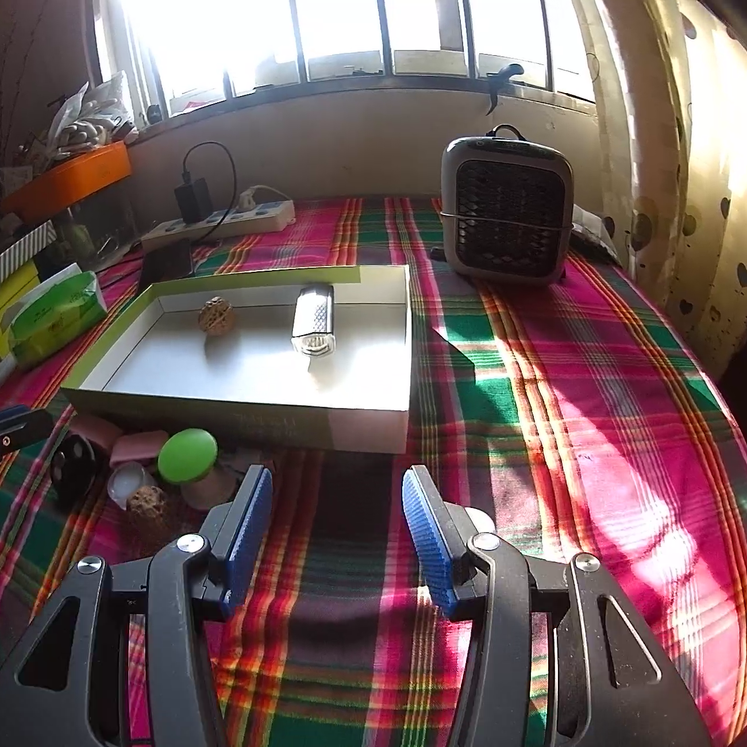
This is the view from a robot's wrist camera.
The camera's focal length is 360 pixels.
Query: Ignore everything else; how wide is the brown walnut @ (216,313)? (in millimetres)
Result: about 28 millimetres
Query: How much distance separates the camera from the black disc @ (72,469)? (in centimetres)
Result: about 16.1 centimetres
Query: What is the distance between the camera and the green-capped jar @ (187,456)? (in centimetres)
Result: about 14.7 centimetres
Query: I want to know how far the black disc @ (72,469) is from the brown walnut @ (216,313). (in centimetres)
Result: about 14.6 centimetres
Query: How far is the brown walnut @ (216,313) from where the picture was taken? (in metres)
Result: about 0.243 metres
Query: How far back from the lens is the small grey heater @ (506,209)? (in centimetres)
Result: about 22.1 centimetres
